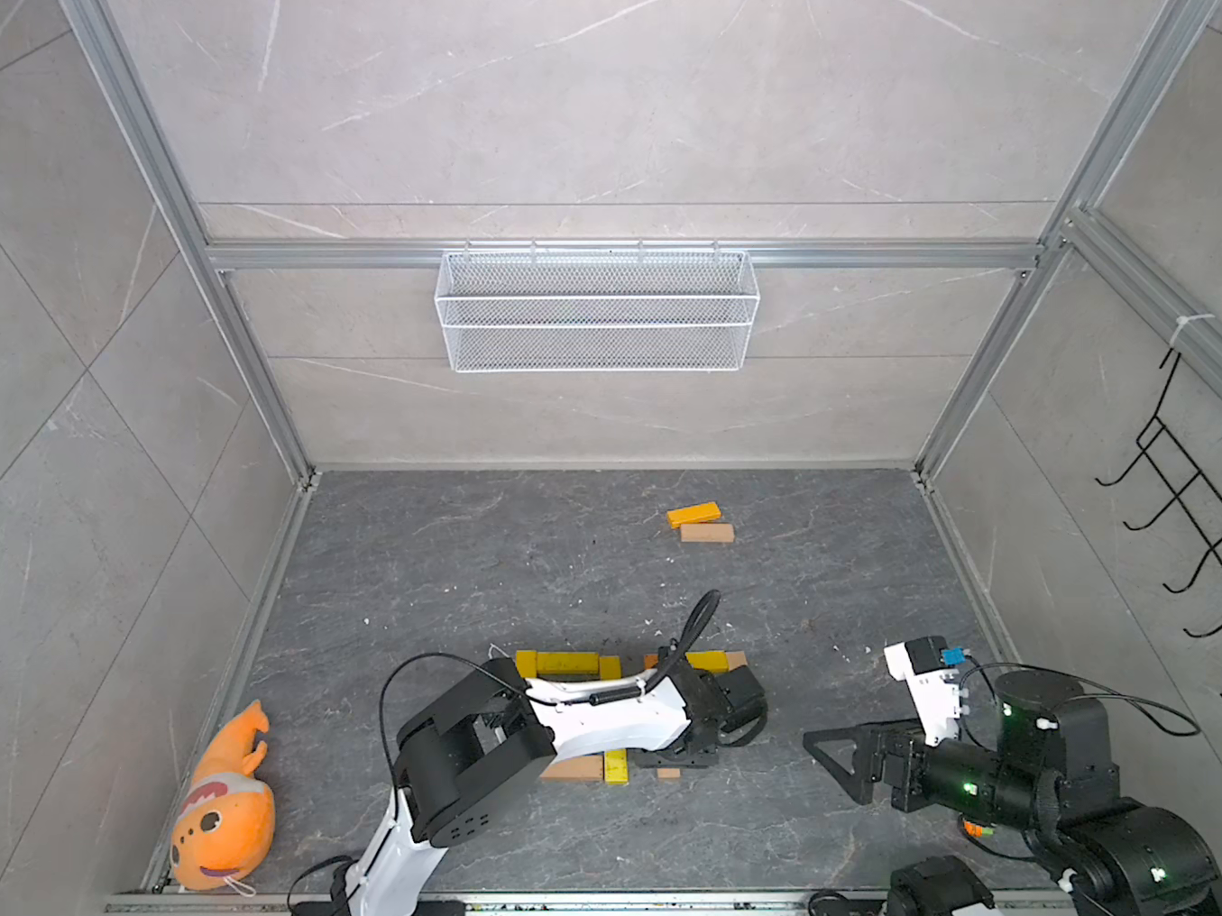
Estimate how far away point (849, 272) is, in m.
0.978
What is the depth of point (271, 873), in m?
0.798
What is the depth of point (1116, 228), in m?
0.841
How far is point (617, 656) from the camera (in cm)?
97.4
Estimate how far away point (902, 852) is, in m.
0.817
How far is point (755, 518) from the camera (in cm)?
116.1
